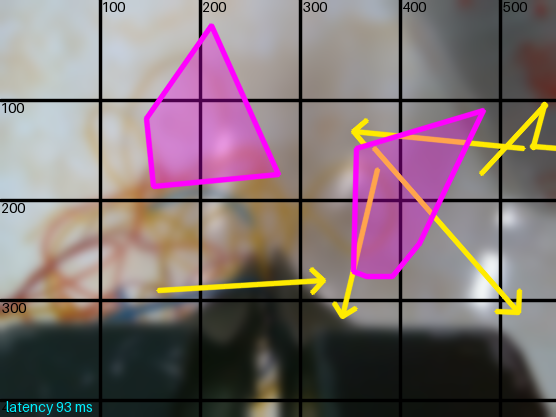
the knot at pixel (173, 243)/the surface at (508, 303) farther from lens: The knot at pixel (173, 243)
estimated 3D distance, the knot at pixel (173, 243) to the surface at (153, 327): 187 millimeters
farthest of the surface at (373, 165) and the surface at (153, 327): The surface at (373, 165)
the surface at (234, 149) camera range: 191 millimeters
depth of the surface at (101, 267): 235 millimeters
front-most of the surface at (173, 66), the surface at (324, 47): The surface at (324, 47)
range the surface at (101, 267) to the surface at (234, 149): 130 millimeters
